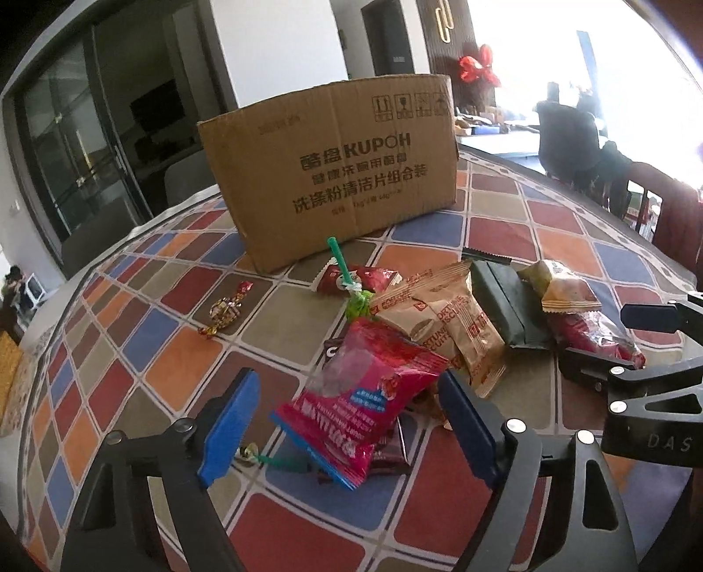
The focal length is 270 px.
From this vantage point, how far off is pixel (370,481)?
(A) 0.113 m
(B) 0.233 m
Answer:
(A)
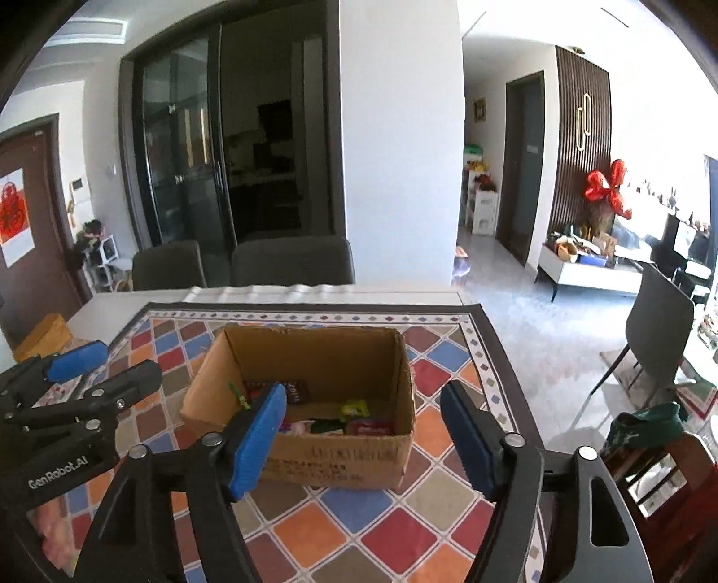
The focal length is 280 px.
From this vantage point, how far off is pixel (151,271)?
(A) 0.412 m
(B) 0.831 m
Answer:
(B)
